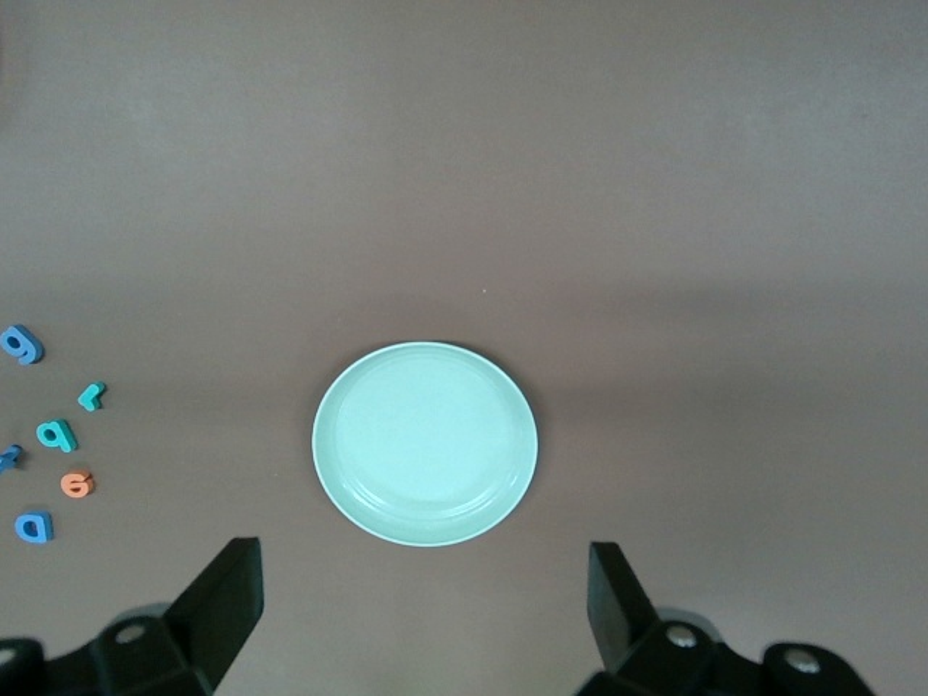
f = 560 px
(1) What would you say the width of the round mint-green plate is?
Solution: 199 mm.
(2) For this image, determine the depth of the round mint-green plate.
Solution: 514 mm.
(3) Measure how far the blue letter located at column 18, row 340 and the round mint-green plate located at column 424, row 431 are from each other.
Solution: 364 mm.
